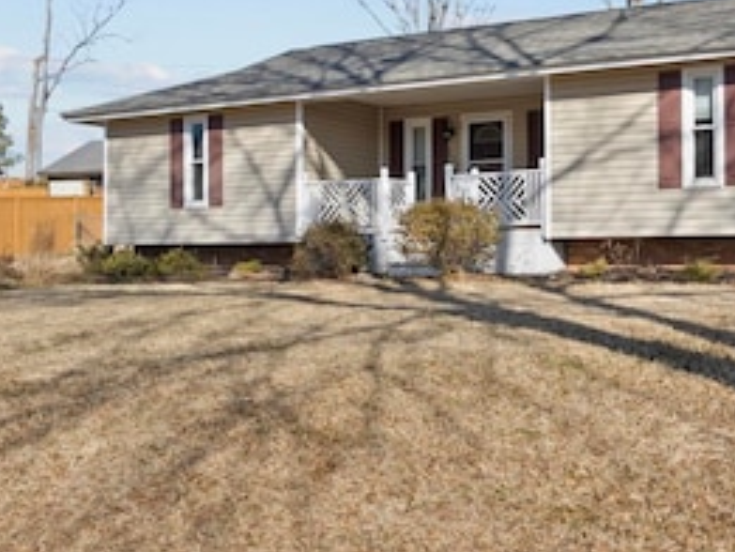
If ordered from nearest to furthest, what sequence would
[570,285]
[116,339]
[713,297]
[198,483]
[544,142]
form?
[198,483] < [116,339] < [713,297] < [570,285] < [544,142]

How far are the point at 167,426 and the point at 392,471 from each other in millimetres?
1609

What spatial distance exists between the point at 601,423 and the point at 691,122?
9.59m

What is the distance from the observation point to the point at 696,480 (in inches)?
197

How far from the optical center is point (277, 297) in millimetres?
12404

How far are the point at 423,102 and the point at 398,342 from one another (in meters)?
10.8

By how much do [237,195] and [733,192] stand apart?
8.96 metres

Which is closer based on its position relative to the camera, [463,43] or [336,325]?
[336,325]

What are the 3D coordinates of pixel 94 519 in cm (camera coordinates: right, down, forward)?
(-124, 111, 537)

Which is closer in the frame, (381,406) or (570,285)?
(381,406)

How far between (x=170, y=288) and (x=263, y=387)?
7660mm

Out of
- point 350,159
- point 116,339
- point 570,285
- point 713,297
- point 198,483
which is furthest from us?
point 350,159

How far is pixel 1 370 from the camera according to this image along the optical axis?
816 cm

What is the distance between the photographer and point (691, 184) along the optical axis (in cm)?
1447

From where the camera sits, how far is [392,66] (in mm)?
18629

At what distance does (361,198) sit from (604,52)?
4.74m

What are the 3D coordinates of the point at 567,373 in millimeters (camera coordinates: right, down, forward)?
(1327, 640, 7118)

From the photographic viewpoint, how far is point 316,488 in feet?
17.8

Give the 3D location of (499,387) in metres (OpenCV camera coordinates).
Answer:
(0.84, 0.70, 6.85)

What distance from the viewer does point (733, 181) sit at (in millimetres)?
14071

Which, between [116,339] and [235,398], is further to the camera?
[116,339]

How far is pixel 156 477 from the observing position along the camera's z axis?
19.0ft

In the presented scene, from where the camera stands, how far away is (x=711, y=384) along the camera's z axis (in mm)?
6533
